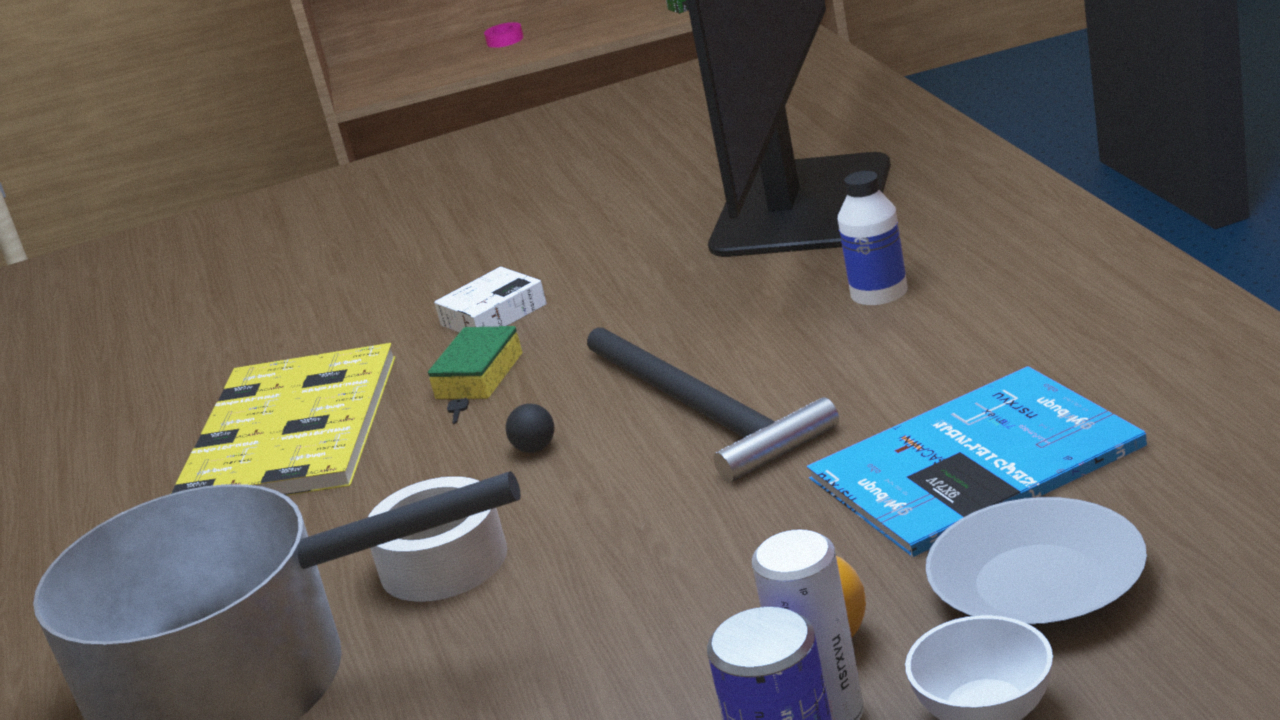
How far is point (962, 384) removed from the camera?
158.4cm

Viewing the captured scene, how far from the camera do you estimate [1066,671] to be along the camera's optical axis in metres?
1.229

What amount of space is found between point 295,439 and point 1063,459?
697mm

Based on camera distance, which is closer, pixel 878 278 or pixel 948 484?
pixel 948 484

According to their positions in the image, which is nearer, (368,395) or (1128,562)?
(1128,562)

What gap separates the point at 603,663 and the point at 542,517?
0.219 m

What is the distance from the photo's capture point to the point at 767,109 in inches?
71.98

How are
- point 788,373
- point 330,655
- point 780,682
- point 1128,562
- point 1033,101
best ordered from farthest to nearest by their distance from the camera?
point 1033,101, point 788,373, point 330,655, point 1128,562, point 780,682

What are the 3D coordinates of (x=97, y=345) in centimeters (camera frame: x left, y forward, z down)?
(59.1, 203.4, -1.6)

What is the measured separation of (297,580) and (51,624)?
0.623ft

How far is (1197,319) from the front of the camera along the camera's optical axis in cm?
160.0

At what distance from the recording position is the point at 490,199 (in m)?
2.177

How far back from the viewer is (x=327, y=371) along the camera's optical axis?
182.0 cm

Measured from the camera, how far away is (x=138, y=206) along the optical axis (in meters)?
3.816

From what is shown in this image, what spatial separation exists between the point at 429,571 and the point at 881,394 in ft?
1.382

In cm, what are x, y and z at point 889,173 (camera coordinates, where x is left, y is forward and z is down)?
(-26.8, 200.8, -20.0)

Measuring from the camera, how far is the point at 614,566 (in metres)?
1.447
